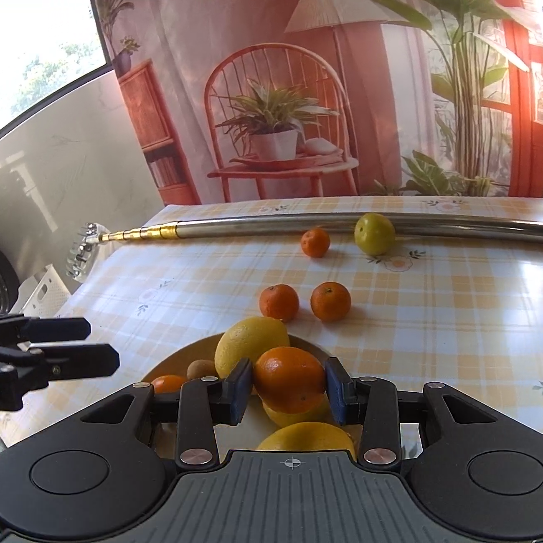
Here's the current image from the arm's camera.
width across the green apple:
5.0 centimeters
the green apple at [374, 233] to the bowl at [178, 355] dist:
23.5 centimeters
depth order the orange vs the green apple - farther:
the green apple
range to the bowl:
26.0 centimeters
